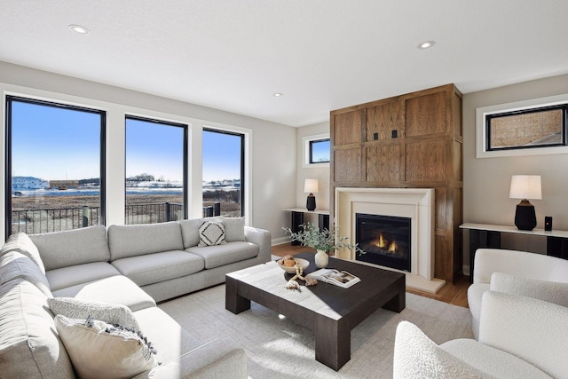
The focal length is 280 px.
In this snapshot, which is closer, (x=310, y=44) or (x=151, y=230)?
(x=310, y=44)

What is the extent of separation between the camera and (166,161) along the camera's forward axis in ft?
14.5

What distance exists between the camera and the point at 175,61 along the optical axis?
2973 millimetres

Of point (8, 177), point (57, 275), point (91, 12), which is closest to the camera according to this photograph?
point (91, 12)

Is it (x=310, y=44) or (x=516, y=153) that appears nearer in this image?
(x=310, y=44)

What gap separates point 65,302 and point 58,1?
208cm

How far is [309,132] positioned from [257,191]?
174cm

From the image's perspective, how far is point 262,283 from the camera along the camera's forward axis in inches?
100

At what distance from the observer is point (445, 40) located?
252cm

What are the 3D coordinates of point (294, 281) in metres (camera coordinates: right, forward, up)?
(0.09, 2.47, -0.81)

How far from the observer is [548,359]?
50.6 inches

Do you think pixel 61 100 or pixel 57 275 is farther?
pixel 61 100

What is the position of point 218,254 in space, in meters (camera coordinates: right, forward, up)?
(-0.80, 3.46, -0.80)

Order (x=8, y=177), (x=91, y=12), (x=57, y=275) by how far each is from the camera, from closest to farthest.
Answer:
1. (x=91, y=12)
2. (x=57, y=275)
3. (x=8, y=177)

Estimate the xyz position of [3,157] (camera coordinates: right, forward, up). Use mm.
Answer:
(-3013, 3014, 343)

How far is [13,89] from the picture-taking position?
3.03 m

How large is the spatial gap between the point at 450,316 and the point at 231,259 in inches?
97.1

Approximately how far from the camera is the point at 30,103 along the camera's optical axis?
3.30m

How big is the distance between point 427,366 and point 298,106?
4.23 meters

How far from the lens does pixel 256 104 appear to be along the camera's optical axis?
4.52m

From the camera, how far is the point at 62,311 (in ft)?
4.01

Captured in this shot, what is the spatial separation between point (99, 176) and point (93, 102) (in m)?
0.95

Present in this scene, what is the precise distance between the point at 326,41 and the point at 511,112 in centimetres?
287
